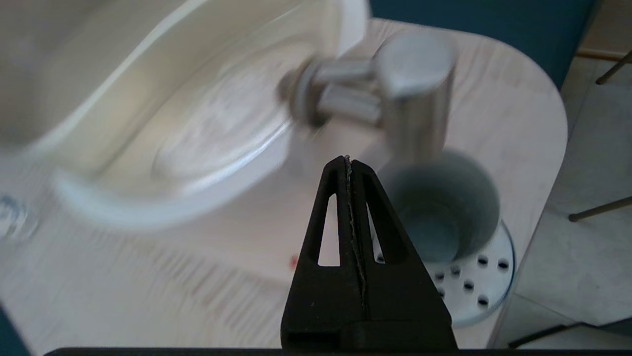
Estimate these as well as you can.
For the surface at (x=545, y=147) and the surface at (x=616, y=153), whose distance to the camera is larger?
surface at (x=616, y=153)
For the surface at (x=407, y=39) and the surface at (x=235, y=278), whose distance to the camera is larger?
surface at (x=235, y=278)
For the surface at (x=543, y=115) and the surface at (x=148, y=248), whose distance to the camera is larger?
surface at (x=148, y=248)
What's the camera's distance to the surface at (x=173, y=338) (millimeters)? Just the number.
382
